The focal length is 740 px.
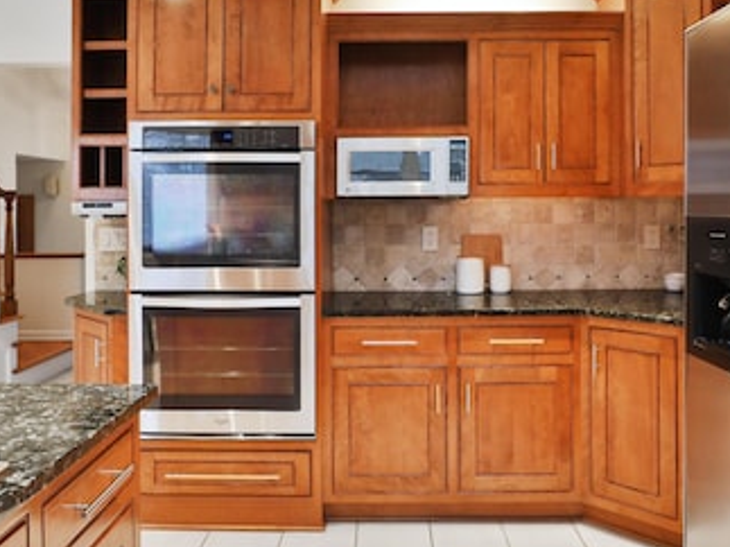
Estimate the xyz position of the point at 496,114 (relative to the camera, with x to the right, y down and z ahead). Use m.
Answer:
(0.61, -0.75, 3.38)

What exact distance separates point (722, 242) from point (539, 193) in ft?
5.36

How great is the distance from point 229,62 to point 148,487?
181cm

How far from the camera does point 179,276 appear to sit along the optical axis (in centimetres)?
310

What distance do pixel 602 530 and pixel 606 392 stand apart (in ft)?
1.91

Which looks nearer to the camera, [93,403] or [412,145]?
[93,403]

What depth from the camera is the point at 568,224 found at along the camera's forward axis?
12.3 feet

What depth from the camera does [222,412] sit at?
10.4 ft

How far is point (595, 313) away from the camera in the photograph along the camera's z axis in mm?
3075

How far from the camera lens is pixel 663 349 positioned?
9.47ft

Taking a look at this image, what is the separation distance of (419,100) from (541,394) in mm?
1566

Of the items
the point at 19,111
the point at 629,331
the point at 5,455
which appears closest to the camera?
the point at 5,455

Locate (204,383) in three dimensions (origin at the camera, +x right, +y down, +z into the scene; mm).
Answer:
(-662, 444, 3154)

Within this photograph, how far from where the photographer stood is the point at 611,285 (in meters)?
3.76

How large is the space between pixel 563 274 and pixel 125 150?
7.34 ft

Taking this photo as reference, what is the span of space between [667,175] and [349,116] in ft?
5.14

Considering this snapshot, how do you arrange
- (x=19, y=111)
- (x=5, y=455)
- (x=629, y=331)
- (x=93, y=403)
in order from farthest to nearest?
(x=19, y=111)
(x=629, y=331)
(x=93, y=403)
(x=5, y=455)

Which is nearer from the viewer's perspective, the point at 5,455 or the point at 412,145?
the point at 5,455

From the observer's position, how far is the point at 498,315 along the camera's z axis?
10.3ft

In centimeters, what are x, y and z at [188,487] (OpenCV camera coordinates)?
(-73, 87, 321)

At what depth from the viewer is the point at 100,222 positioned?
4.02 metres

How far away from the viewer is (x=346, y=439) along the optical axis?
10.6 feet

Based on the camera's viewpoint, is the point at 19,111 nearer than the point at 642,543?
No
